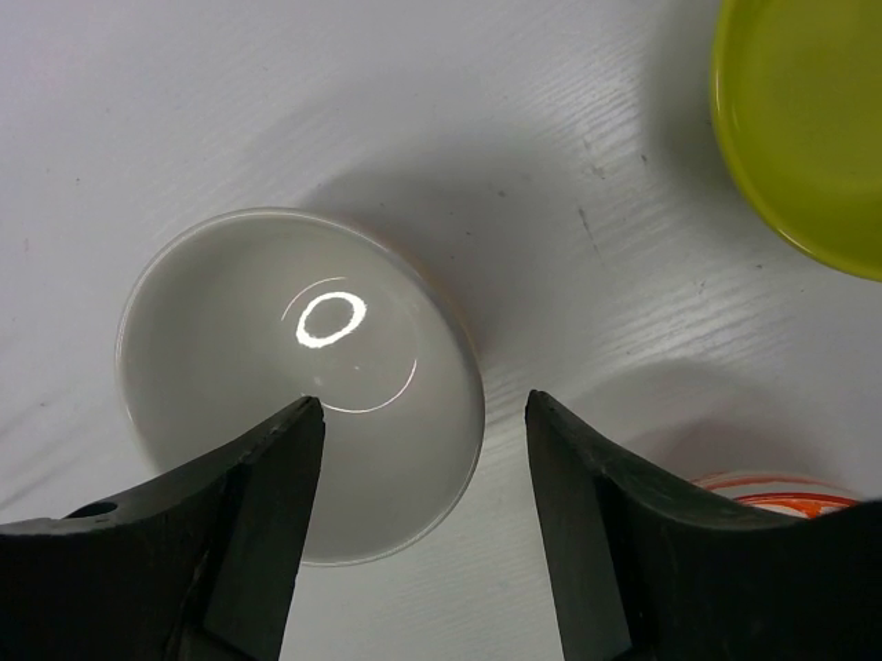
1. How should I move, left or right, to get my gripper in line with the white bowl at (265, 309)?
Left
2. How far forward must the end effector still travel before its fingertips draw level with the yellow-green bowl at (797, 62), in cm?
8.5 centimetres
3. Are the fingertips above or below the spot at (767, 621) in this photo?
Above
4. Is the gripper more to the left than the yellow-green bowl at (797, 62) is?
Yes
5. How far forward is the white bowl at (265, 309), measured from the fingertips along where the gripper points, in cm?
4.7 centimetres
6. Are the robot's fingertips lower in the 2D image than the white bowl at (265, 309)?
Yes
